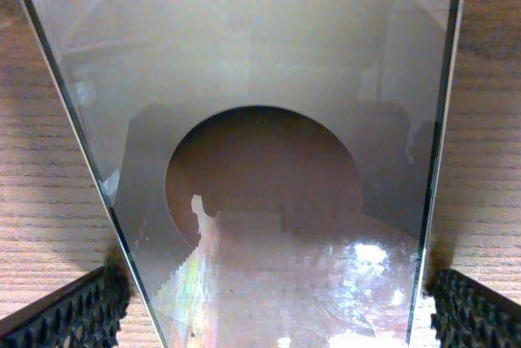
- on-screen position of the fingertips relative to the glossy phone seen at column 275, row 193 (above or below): below
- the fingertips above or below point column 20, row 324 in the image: above
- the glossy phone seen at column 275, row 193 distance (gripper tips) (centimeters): 3.5
